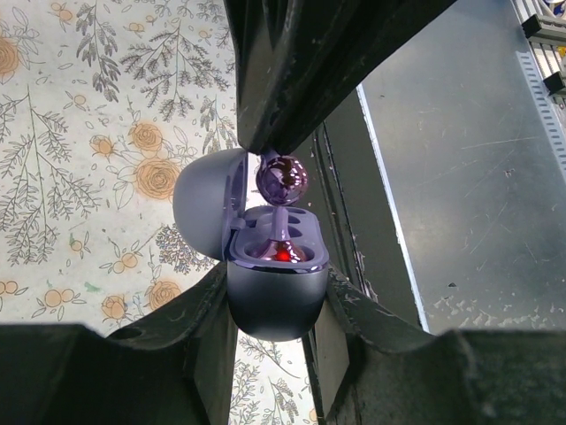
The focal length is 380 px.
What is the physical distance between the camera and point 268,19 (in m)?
0.089

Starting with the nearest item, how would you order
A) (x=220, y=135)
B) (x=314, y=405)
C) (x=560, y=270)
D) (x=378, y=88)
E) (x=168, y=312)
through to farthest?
(x=168, y=312)
(x=314, y=405)
(x=220, y=135)
(x=378, y=88)
(x=560, y=270)

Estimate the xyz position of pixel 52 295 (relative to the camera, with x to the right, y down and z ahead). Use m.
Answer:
(-0.175, 0.063, 0.286)

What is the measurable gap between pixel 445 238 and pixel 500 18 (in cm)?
44.0

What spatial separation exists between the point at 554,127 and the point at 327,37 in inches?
26.84

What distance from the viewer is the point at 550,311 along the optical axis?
1.573 feet

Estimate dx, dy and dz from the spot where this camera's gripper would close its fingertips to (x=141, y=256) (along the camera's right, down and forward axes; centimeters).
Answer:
(-11.6, 1.7, 16.9)

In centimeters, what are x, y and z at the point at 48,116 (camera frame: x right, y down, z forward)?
(-20.1, -8.2, 32.3)

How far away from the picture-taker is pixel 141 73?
0.367 m

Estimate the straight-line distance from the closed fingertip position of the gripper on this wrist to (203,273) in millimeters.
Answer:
199

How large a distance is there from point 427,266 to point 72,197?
14.26 inches

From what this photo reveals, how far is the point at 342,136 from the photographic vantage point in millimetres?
432

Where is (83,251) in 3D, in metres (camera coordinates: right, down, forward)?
(-0.160, 0.032, 0.302)

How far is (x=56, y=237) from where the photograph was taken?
0.979 ft

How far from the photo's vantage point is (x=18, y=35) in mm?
333

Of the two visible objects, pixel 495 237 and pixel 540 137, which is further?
pixel 540 137

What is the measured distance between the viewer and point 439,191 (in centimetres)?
46.5

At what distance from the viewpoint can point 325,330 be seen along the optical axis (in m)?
0.077

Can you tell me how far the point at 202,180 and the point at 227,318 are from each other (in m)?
0.034

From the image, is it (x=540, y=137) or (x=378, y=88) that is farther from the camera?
(x=540, y=137)

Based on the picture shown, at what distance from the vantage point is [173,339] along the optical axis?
0.068 m

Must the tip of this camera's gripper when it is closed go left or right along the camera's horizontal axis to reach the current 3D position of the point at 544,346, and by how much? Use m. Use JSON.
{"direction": "right", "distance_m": 0.026}

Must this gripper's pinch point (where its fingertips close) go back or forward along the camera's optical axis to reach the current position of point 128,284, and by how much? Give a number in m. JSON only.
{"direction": "forward", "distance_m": 0.159}

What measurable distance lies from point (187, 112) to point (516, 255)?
0.437 m

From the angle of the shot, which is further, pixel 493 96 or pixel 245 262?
pixel 493 96

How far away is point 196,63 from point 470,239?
376 millimetres

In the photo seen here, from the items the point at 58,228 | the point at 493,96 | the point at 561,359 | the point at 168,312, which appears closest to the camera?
the point at 561,359
